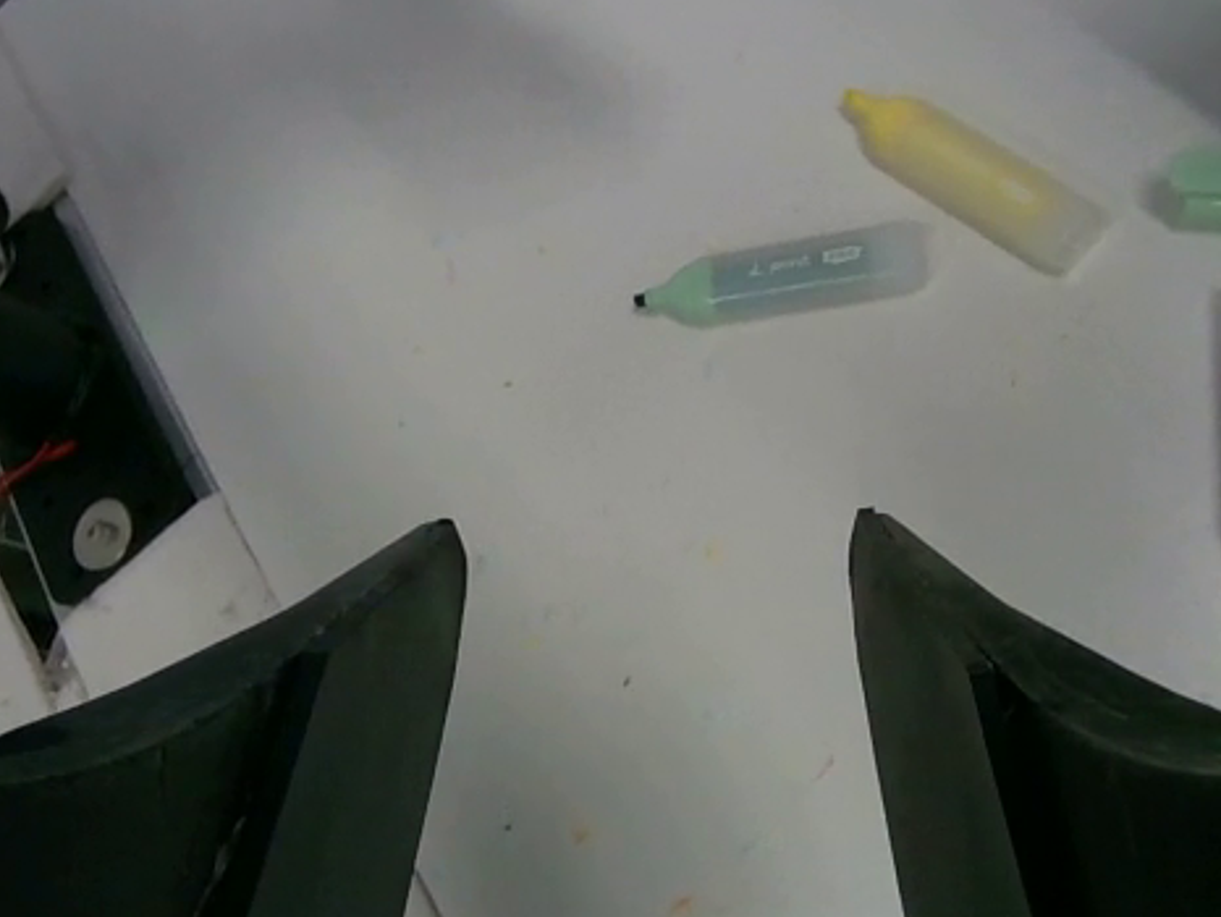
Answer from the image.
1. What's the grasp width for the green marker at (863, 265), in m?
My estimate is 0.024 m.
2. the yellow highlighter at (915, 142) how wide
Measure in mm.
Maybe 27 mm.
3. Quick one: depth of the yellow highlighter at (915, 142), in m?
0.348 m.
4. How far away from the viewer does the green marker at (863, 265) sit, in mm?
Estimated at 339 mm.
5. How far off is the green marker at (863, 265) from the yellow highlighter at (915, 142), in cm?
It's about 4.8 cm.
